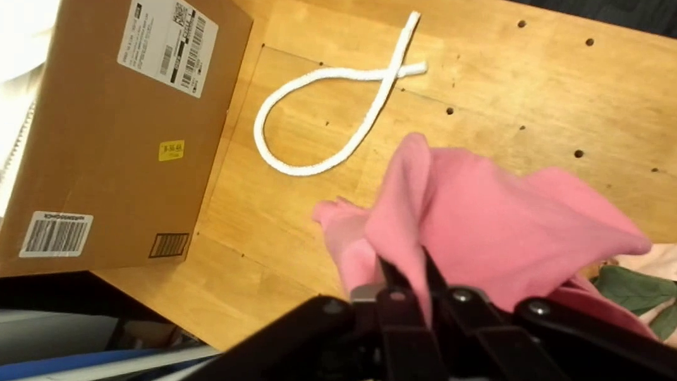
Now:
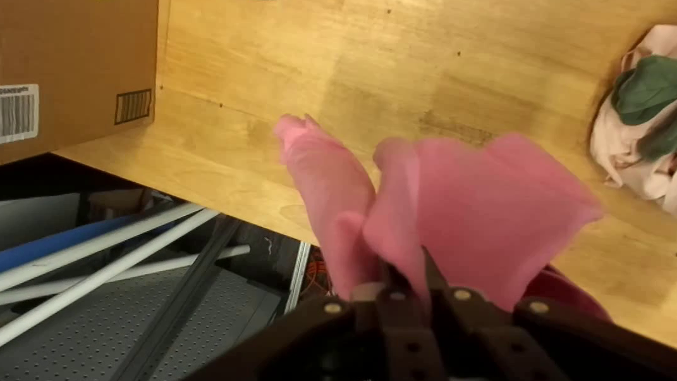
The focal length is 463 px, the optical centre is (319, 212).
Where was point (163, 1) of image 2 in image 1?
[215, 167]
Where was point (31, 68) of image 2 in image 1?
[92, 203]
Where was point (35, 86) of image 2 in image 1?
[90, 217]
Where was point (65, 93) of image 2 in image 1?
[113, 226]
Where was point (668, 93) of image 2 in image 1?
[636, 302]
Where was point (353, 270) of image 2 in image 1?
moved
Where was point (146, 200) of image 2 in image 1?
[175, 337]
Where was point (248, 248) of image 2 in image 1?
out of view
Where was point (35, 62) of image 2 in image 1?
[96, 200]
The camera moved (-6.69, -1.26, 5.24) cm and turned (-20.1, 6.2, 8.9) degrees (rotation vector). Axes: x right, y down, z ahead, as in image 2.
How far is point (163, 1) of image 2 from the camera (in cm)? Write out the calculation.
Match in image 1: (215, 167)
Lens distortion: small
Without the rotation = (215, 167) rotated by (20.1, -6.2, -8.9) degrees = (127, 10)
Disparity in x = 127 - 163 = -36 px
Pixels from centre = 127 - 319 = -192 px
Depth = (focal length × move right - pixels from centre × move ahead) / disparity = (463 × (-6.69) - (-192) × 5.24) / (-36) = (-3097.47 - (-1006.08)) / (-36) = -2091.39 / (-36) = 58.1 cm
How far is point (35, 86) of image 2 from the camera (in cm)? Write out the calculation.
Match in image 1: (90, 217)
Lens distortion: small
Without the rotation = (90, 217) rotated by (20.1, -6.2, -8.9) degrees = (1, 89)
Disparity in x = 1 - 35 = -34 px
Pixels from centre = 1 - 319 = -318 px
Depth = (focal length × move right - pixels from centre × move ahead) / disparity = (463 × (-6.69) - (-318) × 5.24) / (-34) = (-3097.47 - (-1666.32)) / (-34) = -1431.15 / (-34) = 42.1 cm
